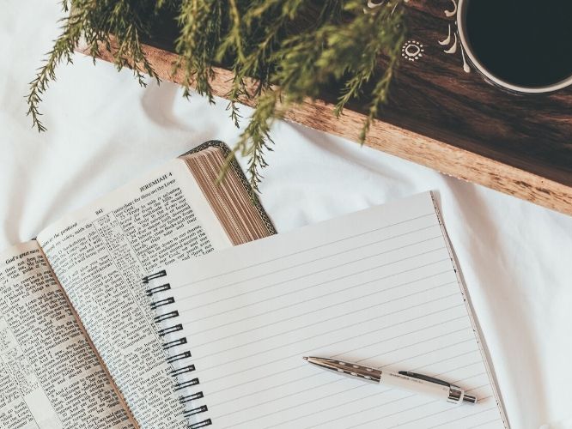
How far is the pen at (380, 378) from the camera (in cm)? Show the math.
Edges: (305, 356), (477, 400)
Actual span across the line of sight ≈ 19.3 cm
Span in pixels = √((477 − 305)² + (400 − 356)²) = 178 px
Focal length ≈ 630 px
Depth = focal length × actual span ÷ span in pixels = 630 × 19.3 ÷ 178 = 68.3 cm
